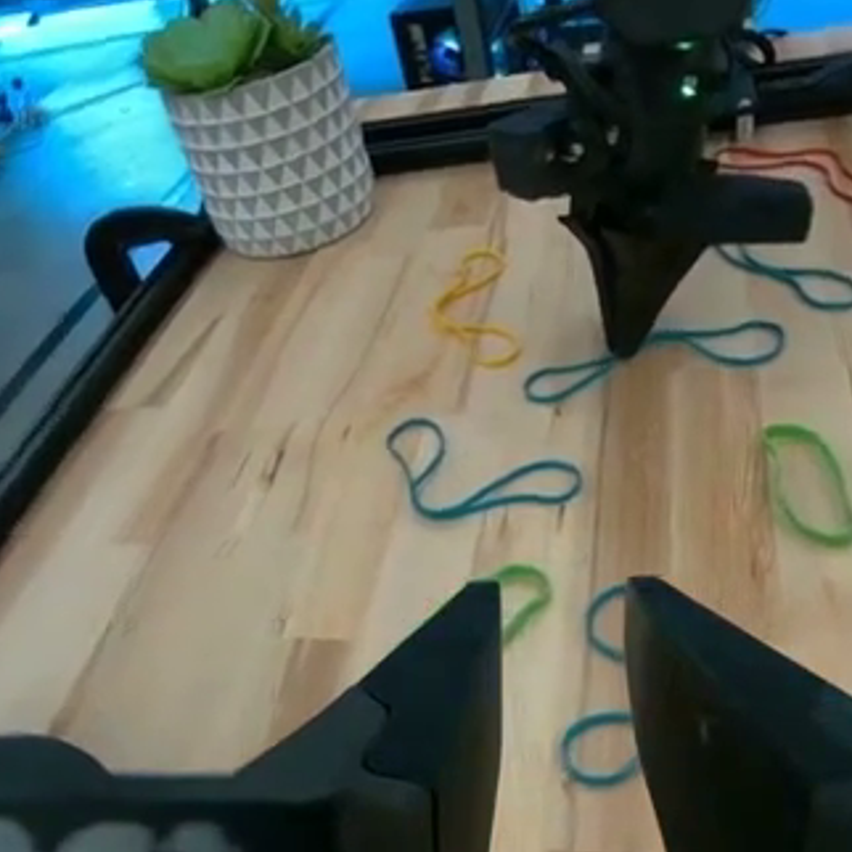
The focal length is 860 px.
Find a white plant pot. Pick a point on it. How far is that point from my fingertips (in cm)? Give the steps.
Where the fingertips would meet: at (571, 619), depth ~ 11.0 cm
White plant pot: at (271, 133), depth ~ 59.5 cm
Ahead = object depth - fingertip depth = 59.5 - 11.0 = 48.5 cm
Right of the fingertips ~ -16.4 cm
Down from the fingertips ~ -25.3 cm
Total distance = sqrt(ahead**2 + right**2 + down**2) = sqrt(48.5**2 + (-16.4)**2 + (-25.3)**2) = 57.1 cm
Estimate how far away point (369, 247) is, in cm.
63.9
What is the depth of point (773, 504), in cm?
38.0
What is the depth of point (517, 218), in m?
0.624
